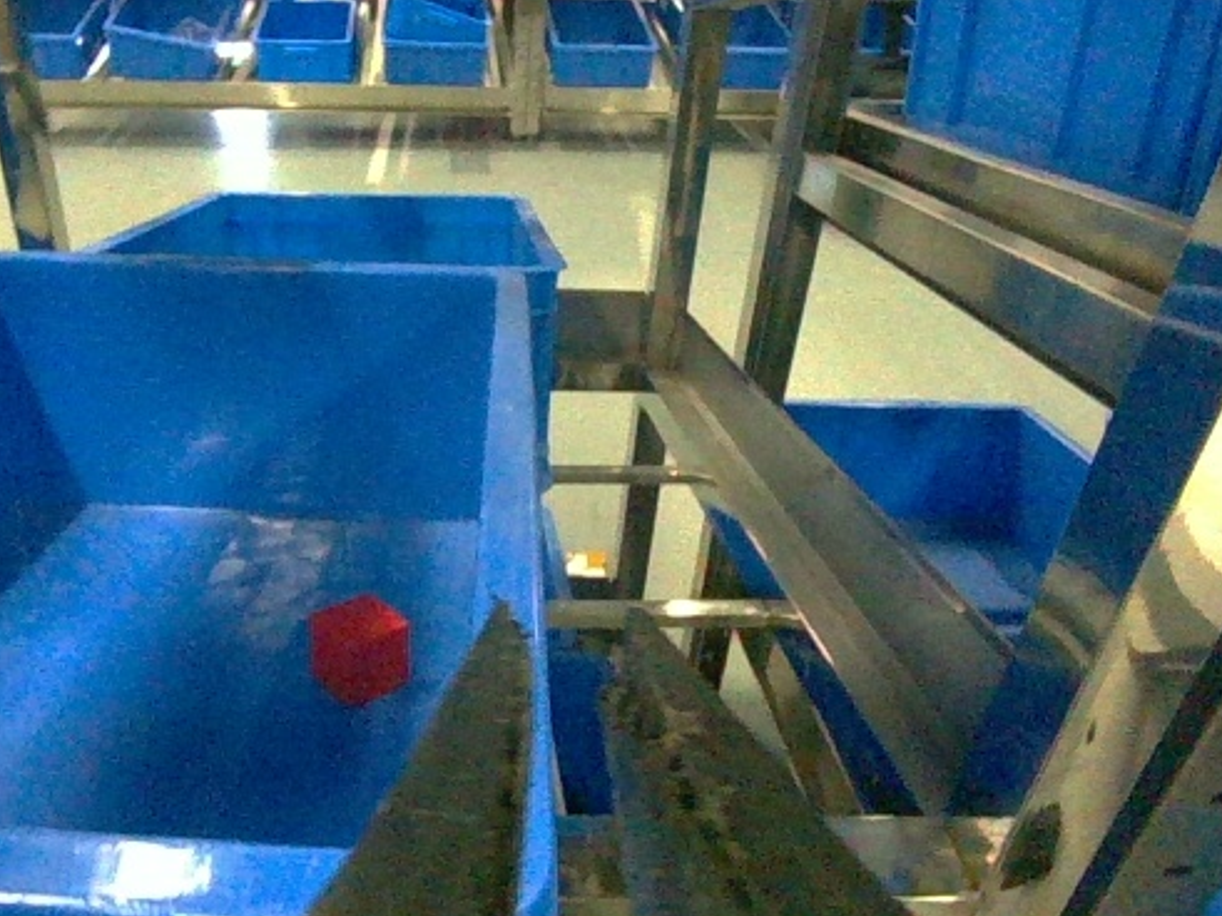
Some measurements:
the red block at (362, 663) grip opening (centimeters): 4.8
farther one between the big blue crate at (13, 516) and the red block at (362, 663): big blue crate
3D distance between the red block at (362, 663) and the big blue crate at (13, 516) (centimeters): 31.0
